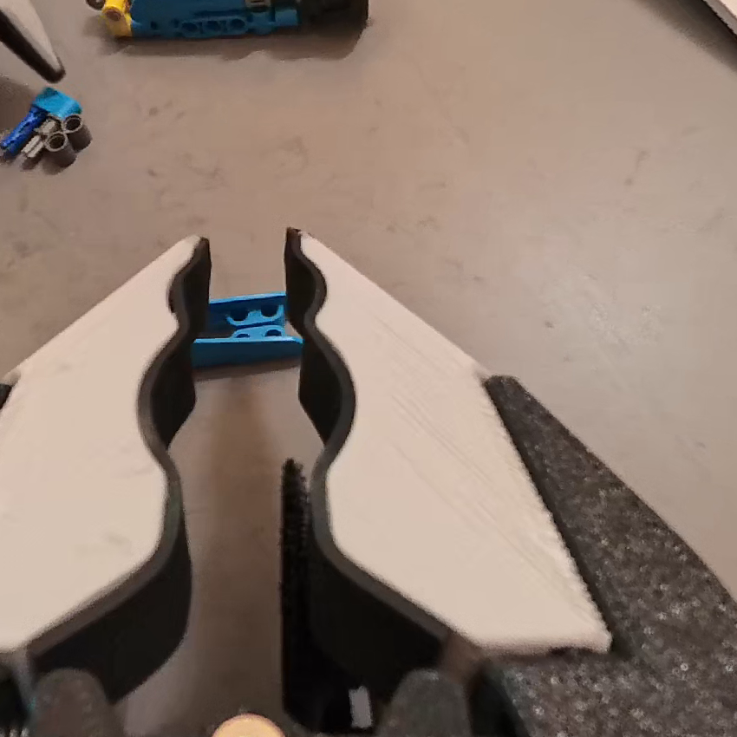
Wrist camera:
<question>Give me the depth of point (454, 372). (Unit: inches)</question>
<answer>3.9 inches</answer>
<question>For this image, is point (303, 139) less than 10 inches away from the camera? Write 1 for yes and 0 for no.</question>
<answer>1</answer>
<question>Tell me how far it is between point (1, 238) and point (454, 372). (Unit: inches)</question>
<answer>6.3 inches</answer>
<question>distance point (303, 139) and point (158, 62)
(Unit: inches)</question>
<answer>2.3 inches</answer>
